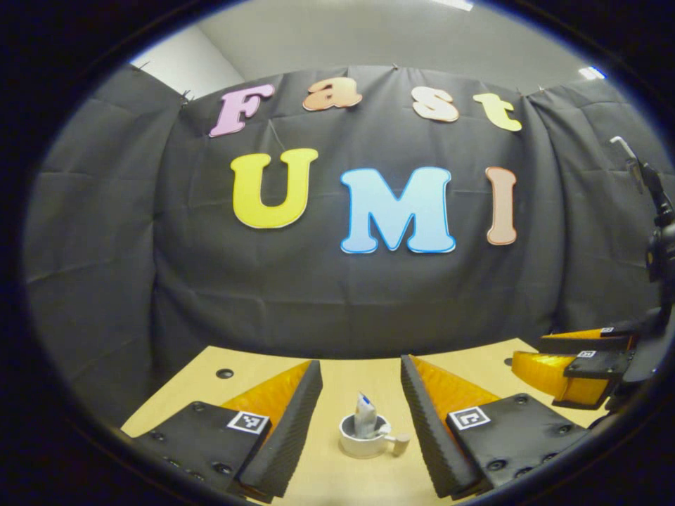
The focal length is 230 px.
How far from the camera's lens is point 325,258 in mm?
710

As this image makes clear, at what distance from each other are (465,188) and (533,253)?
0.400 m

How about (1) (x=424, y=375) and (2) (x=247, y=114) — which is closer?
(1) (x=424, y=375)

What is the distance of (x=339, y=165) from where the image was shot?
68.8cm

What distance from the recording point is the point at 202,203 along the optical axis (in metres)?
0.732

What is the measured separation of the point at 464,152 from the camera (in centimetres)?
62.9

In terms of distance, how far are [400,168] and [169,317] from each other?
1132 millimetres

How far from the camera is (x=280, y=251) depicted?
0.722m

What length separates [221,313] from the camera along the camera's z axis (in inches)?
29.12

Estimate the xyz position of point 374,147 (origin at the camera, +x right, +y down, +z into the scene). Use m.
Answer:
(0.115, -0.403, 0.670)

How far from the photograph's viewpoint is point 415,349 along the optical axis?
698 mm

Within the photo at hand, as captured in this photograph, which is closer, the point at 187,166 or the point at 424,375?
the point at 424,375

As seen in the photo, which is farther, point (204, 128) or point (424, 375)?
point (204, 128)

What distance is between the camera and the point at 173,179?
726 millimetres

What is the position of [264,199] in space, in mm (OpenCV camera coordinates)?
(-250, -208, 722)

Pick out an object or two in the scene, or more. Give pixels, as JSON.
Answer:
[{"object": "toothpaste tube", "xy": [363, 416]}, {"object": "wooden desktop", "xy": [328, 478]}, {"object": "white cup", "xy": [357, 444]}]

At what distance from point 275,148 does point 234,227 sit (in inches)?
13.69

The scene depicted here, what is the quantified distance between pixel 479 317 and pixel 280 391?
78.6 cm
